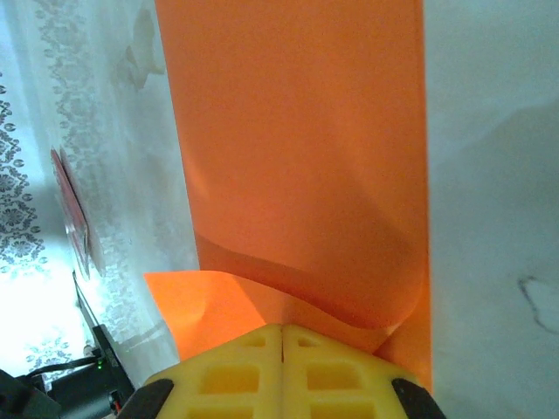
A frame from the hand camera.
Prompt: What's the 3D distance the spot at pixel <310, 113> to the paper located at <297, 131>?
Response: 0.006 metres

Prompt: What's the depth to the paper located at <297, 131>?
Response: 0.078 metres

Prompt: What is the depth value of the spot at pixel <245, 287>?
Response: 0.102 metres

